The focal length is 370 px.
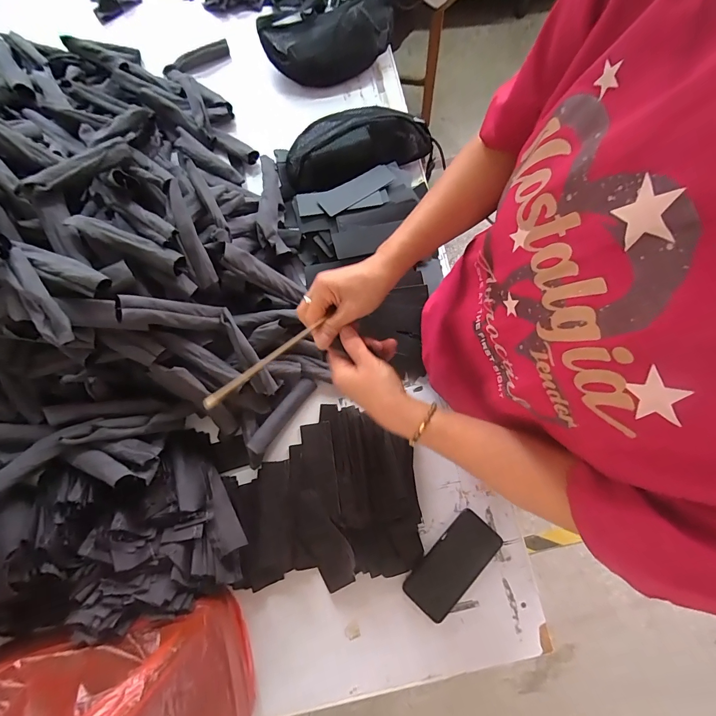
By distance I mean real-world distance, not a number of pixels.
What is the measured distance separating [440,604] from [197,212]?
71.1 centimetres

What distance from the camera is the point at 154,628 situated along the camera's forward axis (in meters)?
0.492

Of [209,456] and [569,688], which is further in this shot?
[569,688]

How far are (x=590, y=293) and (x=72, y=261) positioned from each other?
1.859ft

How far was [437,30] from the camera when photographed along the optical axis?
48.08 inches

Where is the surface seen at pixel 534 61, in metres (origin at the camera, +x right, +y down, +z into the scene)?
(0.145, -0.243, 0.303)

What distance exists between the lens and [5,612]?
0.478m

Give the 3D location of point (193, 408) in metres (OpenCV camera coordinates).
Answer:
(-0.265, 0.082, 0.596)

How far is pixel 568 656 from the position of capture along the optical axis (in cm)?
123.8

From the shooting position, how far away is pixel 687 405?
20.1 centimetres

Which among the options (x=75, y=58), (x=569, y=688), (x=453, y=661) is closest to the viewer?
(x=453, y=661)

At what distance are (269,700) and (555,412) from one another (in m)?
0.599

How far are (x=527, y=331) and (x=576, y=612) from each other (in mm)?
1492

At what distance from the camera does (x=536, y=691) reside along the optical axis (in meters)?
1.233

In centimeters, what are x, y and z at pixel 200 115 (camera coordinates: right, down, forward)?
(-31.0, -47.8, 72.8)

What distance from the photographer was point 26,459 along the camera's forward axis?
19.79 inches

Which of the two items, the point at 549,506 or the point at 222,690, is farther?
the point at 222,690

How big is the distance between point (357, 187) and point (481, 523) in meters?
0.619

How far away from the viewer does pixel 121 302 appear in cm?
46.9

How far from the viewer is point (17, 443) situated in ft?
1.715

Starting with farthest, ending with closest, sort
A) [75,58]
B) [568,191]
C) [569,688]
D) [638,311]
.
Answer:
[569,688]
[75,58]
[568,191]
[638,311]

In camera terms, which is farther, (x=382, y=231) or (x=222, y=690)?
(x=382, y=231)

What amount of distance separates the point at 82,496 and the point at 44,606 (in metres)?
0.149
